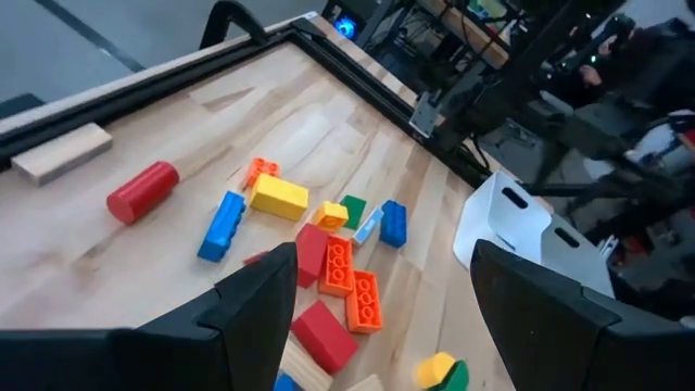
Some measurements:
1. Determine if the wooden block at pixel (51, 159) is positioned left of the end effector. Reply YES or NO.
YES
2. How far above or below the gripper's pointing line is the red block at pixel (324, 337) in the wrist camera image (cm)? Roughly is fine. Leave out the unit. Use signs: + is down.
18
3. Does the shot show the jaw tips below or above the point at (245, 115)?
below
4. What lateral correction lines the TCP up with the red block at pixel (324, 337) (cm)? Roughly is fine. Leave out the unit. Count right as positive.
-4
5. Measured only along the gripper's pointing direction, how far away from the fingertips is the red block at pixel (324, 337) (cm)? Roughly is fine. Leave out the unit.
17
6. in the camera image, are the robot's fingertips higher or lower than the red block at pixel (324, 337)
higher
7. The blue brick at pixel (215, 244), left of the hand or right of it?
left
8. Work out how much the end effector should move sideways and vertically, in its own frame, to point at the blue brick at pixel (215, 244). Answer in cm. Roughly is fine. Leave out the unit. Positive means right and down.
(-13, 9)
